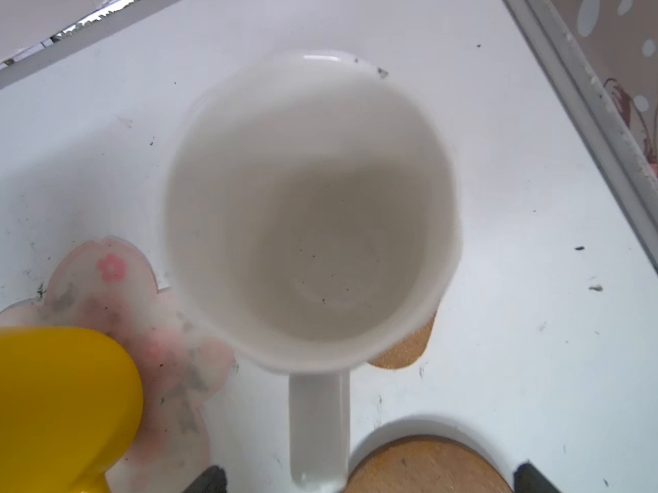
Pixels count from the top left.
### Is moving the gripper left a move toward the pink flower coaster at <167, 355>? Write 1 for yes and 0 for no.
1

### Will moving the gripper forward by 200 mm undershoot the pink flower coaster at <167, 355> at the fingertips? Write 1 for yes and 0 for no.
0

